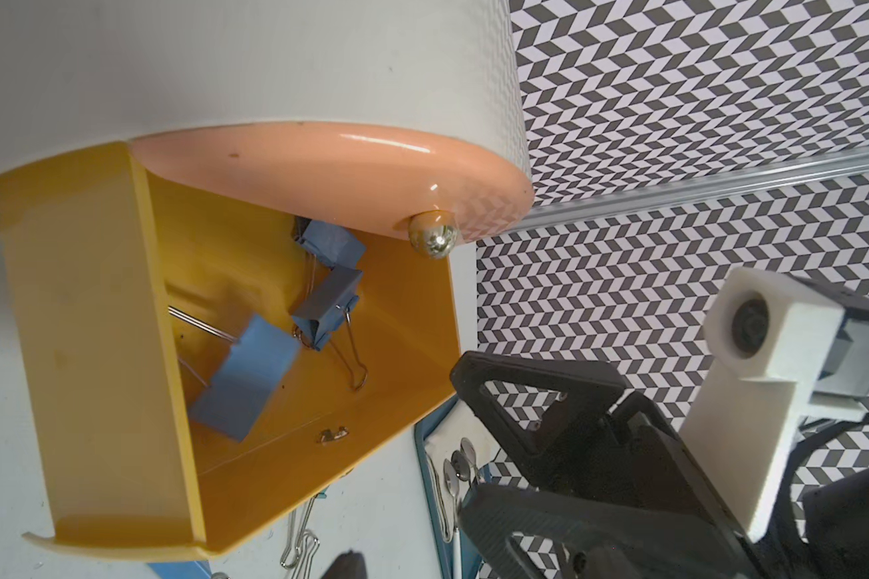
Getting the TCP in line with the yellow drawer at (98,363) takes 11.0 centimeters left and 1.2 centimeters up.
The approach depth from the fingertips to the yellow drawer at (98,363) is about 5.2 centimeters.
